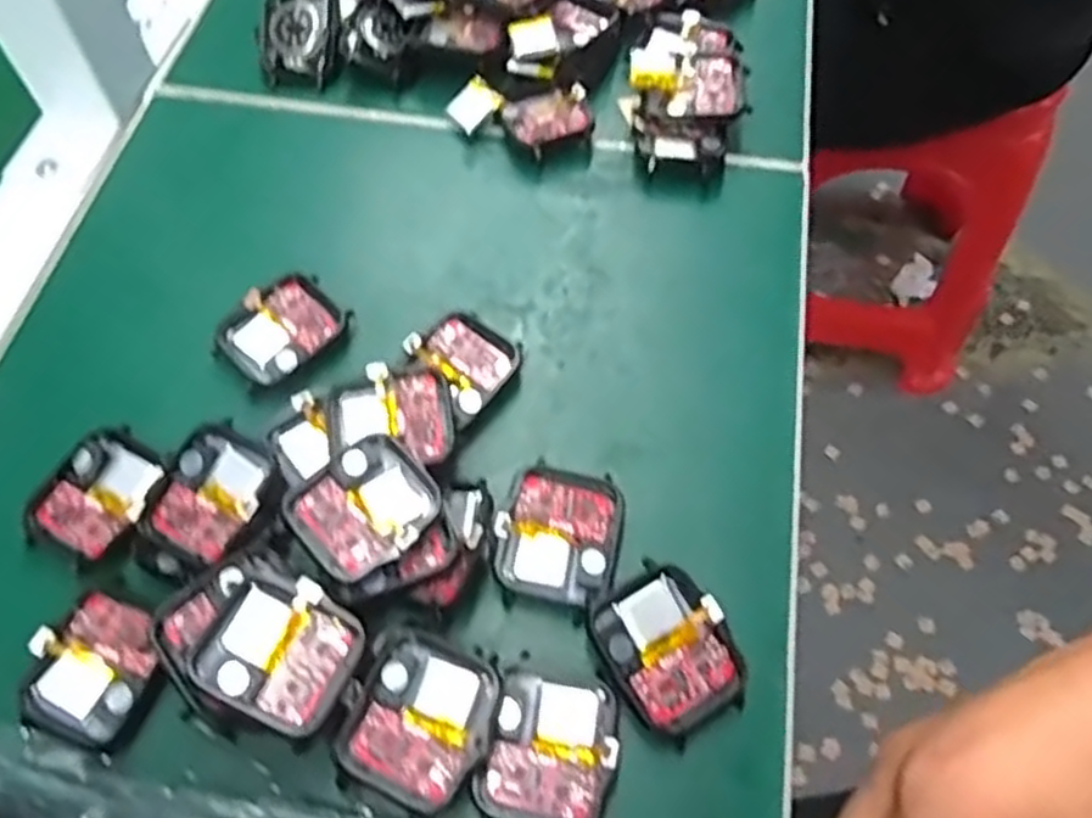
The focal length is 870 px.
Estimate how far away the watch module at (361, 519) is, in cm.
26.7
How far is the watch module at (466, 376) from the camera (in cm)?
31.3
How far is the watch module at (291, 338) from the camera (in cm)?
32.5
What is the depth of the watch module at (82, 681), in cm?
26.0
